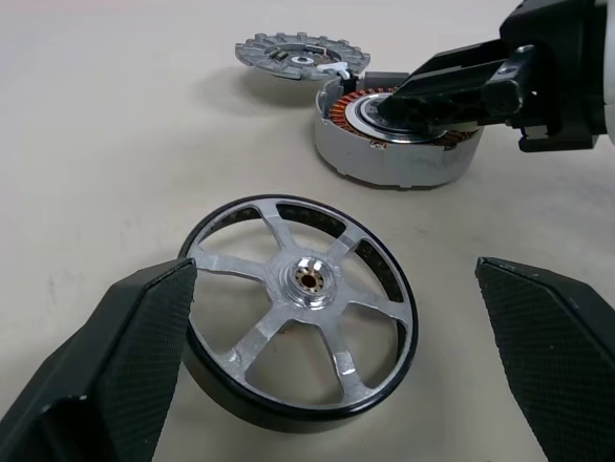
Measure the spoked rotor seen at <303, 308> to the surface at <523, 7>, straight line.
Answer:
13.8 centimeters.
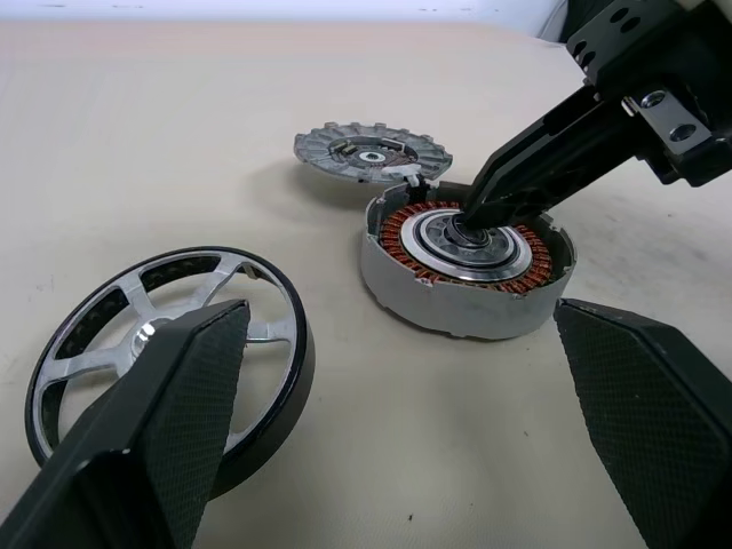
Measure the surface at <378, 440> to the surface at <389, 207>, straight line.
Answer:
11.5 centimeters.
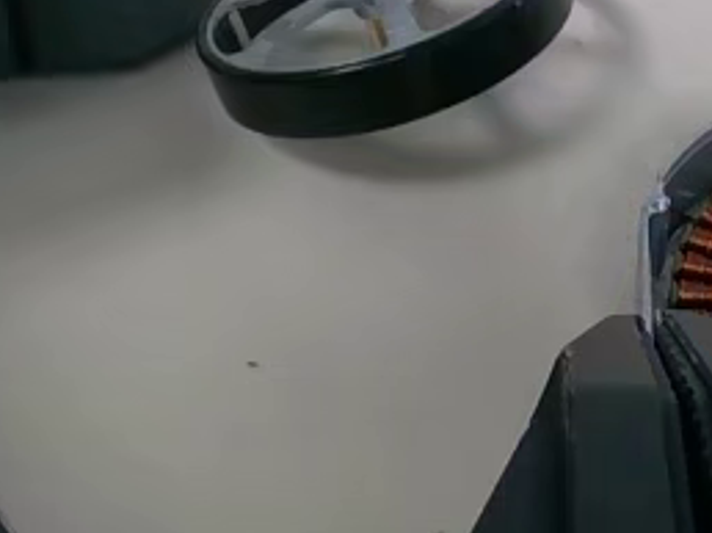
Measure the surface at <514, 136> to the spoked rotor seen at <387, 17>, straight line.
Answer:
3.7 centimeters.
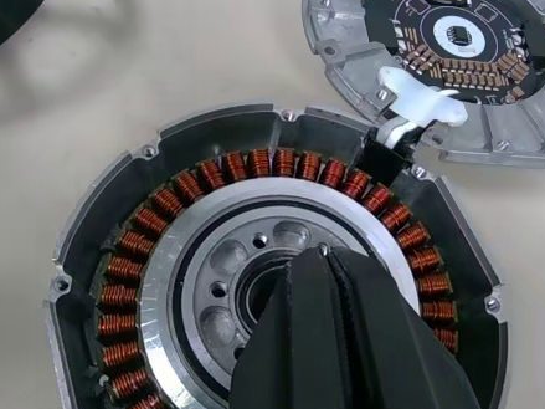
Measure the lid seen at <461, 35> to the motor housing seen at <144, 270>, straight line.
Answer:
10.6 centimeters.
